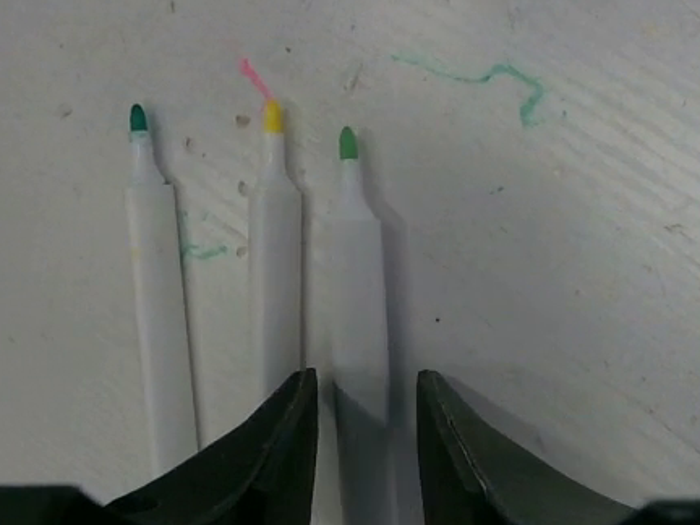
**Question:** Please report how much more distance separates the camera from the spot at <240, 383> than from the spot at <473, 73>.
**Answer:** The spot at <240, 383> is farther by 23 mm.

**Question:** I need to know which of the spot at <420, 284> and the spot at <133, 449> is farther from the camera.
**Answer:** The farther one is the spot at <133, 449>.

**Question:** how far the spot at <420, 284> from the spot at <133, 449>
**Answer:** Best guess: 92 mm.

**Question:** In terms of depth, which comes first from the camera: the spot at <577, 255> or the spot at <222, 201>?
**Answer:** The spot at <577, 255> is closer.

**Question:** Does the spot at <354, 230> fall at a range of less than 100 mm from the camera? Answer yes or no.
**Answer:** No

